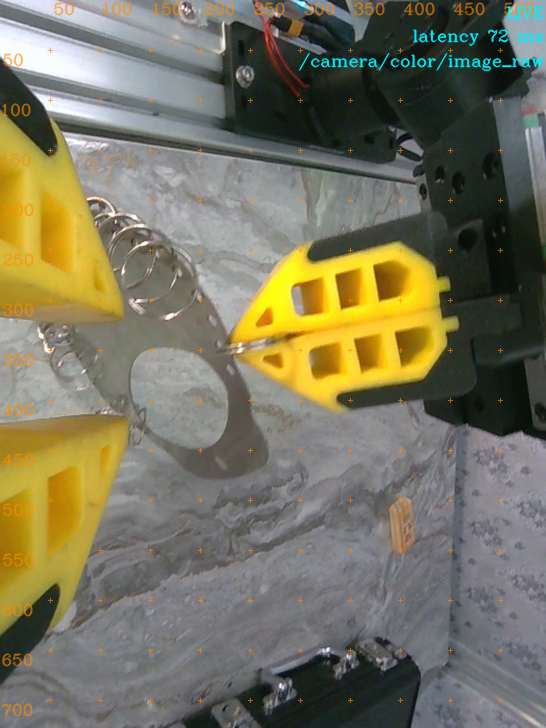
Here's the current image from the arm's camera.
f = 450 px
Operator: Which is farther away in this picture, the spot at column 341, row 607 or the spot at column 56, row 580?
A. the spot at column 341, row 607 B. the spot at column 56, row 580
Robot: A
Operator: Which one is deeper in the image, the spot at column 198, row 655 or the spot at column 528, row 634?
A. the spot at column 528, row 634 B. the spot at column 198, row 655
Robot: A
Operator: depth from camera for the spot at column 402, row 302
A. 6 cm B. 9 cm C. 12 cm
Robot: C
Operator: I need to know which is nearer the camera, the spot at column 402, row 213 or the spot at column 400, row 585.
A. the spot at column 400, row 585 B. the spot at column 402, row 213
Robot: B
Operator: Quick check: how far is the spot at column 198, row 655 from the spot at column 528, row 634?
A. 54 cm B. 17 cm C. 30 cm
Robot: A
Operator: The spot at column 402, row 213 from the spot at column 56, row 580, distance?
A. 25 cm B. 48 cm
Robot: B
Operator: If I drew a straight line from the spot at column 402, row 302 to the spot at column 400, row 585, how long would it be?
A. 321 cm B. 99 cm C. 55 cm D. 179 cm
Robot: C
